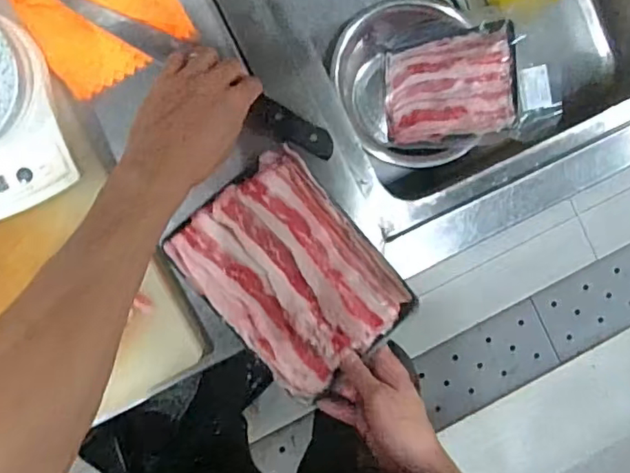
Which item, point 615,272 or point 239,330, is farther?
point 615,272

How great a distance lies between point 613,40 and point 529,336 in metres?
0.800

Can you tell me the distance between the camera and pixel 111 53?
554mm

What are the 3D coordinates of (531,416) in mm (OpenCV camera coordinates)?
(554, 458, 1387)

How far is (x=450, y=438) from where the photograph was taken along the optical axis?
1438 millimetres

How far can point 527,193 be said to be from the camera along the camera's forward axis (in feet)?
2.065

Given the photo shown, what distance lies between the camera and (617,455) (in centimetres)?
138.9

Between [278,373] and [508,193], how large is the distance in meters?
0.330

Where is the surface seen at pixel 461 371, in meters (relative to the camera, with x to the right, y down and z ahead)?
(0.374, 0.341, 1.387)

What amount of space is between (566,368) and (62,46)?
135.6 centimetres

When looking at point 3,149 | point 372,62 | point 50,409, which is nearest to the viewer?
point 50,409

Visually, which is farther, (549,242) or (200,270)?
(549,242)

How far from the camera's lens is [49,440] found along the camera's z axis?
12.58 inches

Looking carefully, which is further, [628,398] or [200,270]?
[628,398]

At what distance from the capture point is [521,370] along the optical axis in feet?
4.585

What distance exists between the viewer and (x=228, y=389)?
832mm

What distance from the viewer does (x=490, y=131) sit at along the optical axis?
76.1 centimetres

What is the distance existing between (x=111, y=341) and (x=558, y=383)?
4.341 feet

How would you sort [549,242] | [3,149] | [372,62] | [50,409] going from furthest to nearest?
[549,242]
[372,62]
[3,149]
[50,409]

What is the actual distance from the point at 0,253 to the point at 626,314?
1422mm

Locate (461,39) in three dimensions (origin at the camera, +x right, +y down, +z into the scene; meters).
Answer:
(0.220, -0.296, 0.790)

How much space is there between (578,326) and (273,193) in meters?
1.159

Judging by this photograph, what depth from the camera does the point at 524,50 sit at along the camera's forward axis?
72.3 cm
